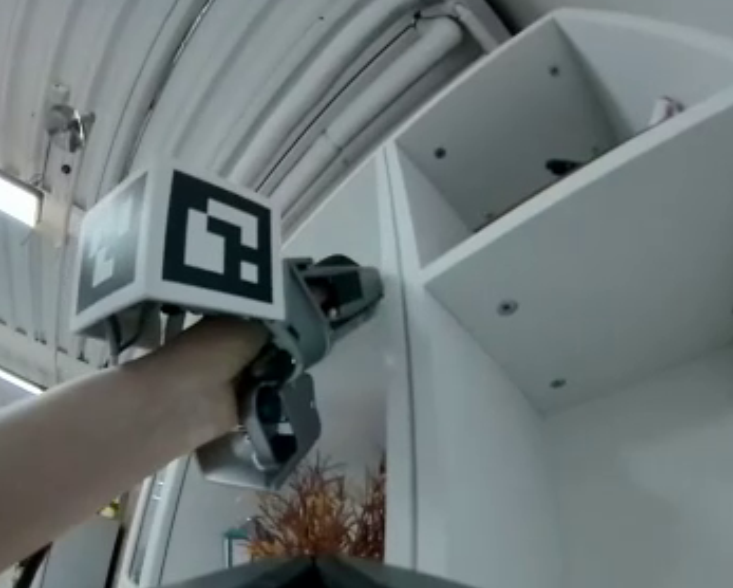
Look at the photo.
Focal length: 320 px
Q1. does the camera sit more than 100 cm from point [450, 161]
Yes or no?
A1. No.

